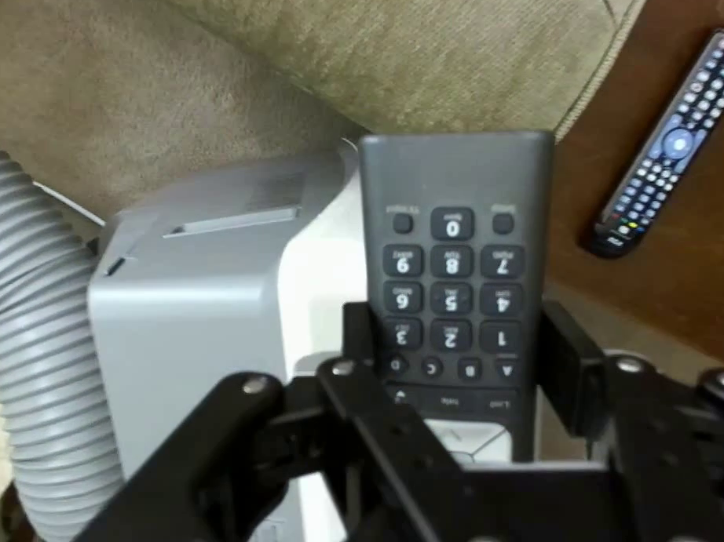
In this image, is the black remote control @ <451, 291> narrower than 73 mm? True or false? True
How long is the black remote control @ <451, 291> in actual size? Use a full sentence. The longest measurement of the black remote control @ <451, 291> is around 78 mm.
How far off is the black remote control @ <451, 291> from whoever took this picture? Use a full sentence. The picture puts the black remote control @ <451, 291> at a depth of 152 mm.
